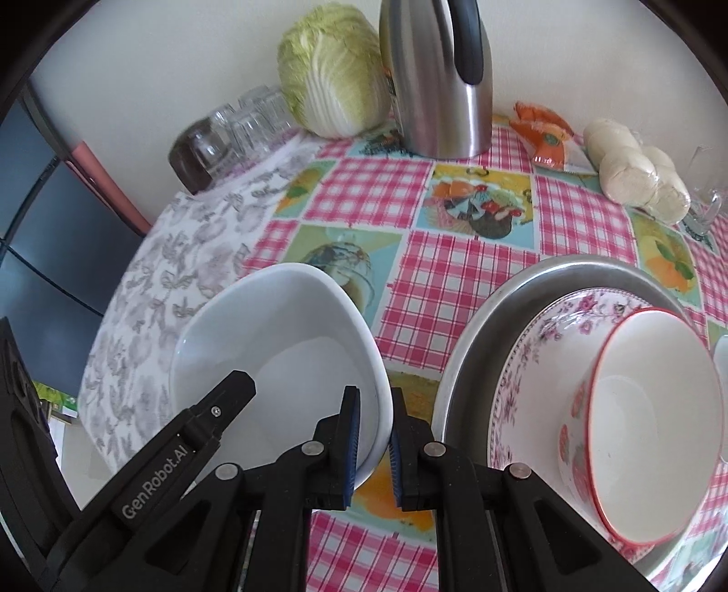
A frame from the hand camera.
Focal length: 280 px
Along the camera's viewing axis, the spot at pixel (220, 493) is 5.6 cm out.
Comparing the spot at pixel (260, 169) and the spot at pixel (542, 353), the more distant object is the spot at pixel (260, 169).
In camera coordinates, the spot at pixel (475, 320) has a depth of 14.7 cm.
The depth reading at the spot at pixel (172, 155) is 30.5 cm.
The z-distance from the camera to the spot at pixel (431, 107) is 23.8 cm.
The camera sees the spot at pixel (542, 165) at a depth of 24.5 cm.
